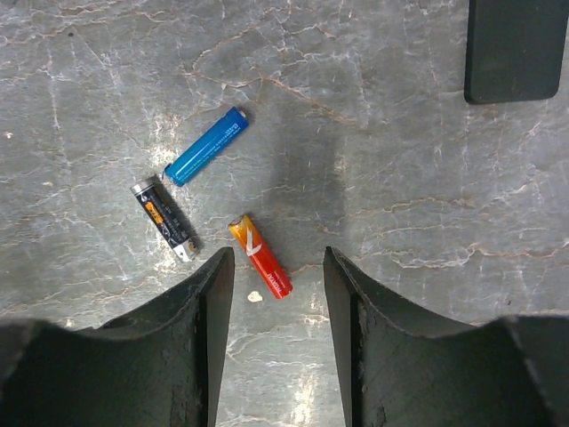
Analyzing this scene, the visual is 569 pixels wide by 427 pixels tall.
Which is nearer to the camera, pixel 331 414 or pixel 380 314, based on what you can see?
pixel 380 314

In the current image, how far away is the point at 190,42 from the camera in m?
0.146

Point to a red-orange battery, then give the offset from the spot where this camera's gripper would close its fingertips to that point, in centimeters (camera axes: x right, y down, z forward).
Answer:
(259, 255), offset (-0.9, 0.1, 1.2)

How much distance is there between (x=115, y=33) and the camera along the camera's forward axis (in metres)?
0.145

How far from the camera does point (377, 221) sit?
0.545 ft

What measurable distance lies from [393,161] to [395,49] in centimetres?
4.8

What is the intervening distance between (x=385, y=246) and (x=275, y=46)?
0.343 ft

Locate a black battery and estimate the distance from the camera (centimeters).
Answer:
(163,220), 15.6 centimeters

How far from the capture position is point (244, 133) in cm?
15.6

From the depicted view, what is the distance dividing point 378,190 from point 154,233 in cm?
10.9

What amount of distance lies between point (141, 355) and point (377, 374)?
46mm

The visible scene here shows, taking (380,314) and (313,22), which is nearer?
(380,314)

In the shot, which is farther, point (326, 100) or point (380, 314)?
point (326, 100)

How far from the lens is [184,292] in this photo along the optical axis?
0.099 m

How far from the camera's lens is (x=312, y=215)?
6.52 inches

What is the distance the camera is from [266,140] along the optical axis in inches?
6.17

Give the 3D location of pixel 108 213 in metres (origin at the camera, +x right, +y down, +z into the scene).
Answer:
(-0.083, 0.000, 0.165)

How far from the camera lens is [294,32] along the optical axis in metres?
0.145

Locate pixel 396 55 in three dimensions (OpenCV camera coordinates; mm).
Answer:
(49, -68, 148)
